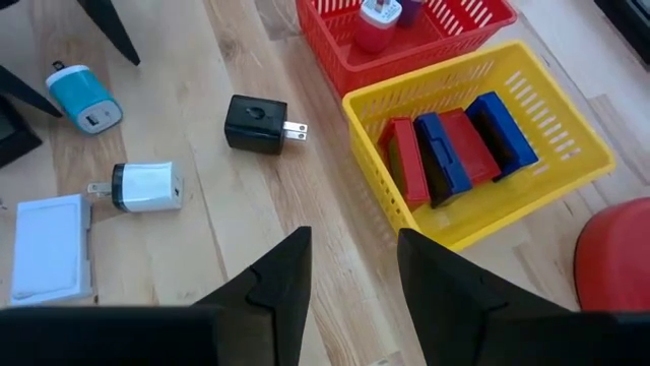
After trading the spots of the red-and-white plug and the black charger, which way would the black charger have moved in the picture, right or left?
right
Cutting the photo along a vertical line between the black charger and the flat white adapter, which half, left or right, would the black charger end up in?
right
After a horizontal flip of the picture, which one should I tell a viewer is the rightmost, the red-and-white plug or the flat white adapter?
the flat white adapter
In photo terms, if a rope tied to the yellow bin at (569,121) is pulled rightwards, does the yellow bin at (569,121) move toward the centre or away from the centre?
away from the centre
